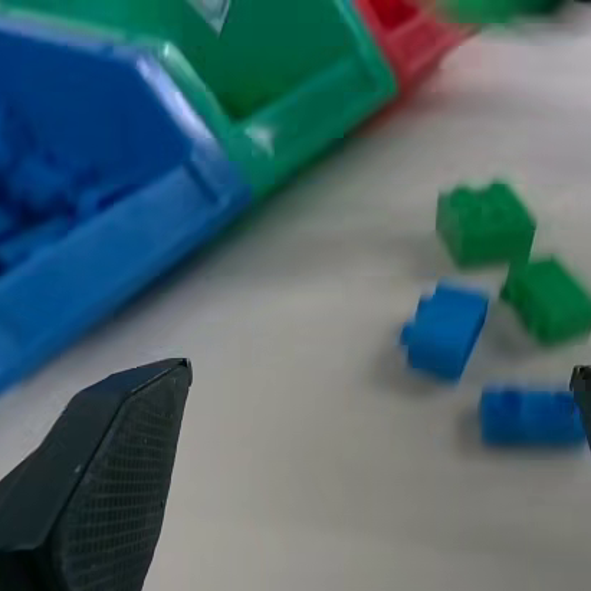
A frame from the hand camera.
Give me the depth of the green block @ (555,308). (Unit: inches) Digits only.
8.0
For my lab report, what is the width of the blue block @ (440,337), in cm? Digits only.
2.4
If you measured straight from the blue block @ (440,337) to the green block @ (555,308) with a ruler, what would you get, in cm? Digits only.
4.4
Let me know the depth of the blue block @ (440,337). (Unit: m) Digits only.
0.197
